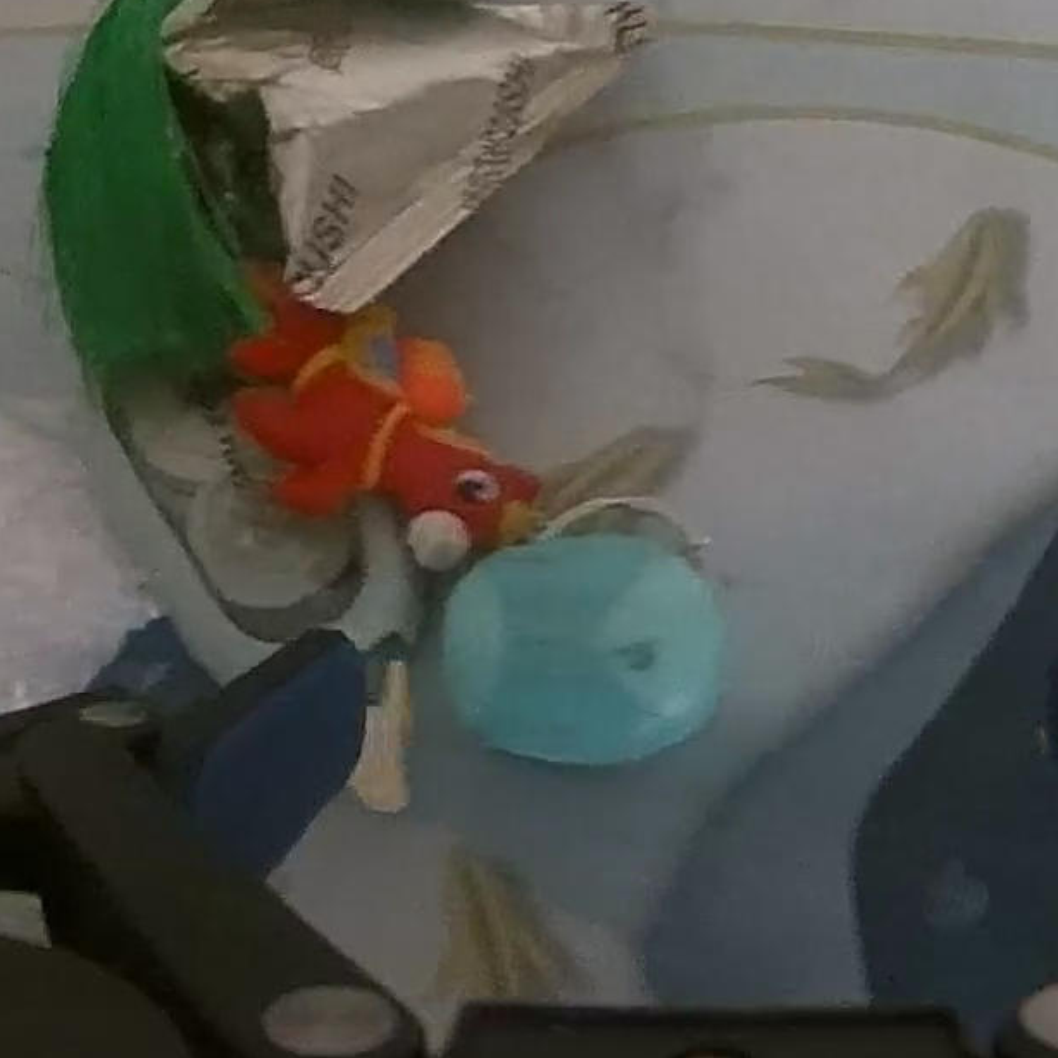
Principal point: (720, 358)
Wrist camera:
Operator: From the gripper camera's point of view, where exactly is the small teal pouch? Please answer with x, y, z in metres using the axes x forward, y left, z up.
Robot: (0.162, 0.016, -0.038)
Operator: Could you estimate the x, y, z coordinates of the orange plush fish relative to the camera? I'd like them in metres, and the axes are x forward, y left, z up.
Robot: (0.179, 0.049, -0.010)
